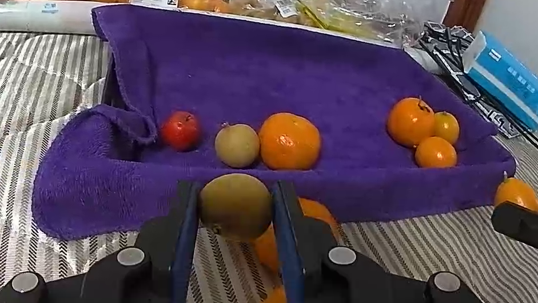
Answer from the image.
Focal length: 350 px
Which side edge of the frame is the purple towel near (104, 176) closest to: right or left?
left
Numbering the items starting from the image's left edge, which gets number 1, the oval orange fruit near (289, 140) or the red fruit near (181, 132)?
the red fruit
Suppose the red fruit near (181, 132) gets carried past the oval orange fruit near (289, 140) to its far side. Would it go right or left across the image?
right
